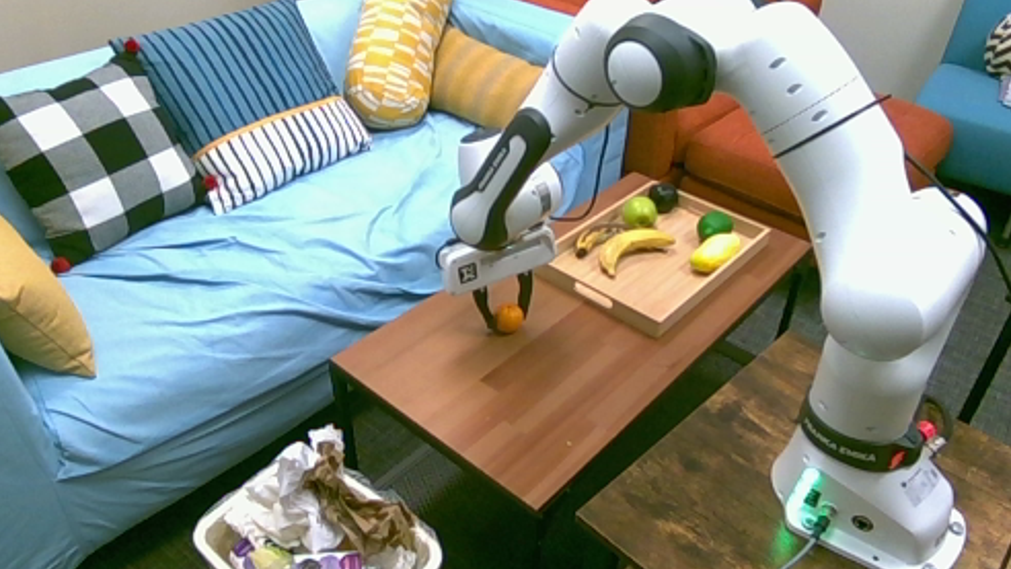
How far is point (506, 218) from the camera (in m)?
1.12
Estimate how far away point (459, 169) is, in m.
1.24
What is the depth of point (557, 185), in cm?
119.2
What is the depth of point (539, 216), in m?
1.18
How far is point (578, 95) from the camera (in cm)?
98.1
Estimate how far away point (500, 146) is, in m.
1.06
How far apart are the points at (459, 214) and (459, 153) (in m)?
0.13
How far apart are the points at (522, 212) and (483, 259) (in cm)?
18.7
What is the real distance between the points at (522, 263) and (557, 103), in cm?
40.1
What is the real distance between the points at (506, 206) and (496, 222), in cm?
3.3
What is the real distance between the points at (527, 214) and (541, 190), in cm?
4.4
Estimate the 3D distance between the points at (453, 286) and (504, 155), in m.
0.32
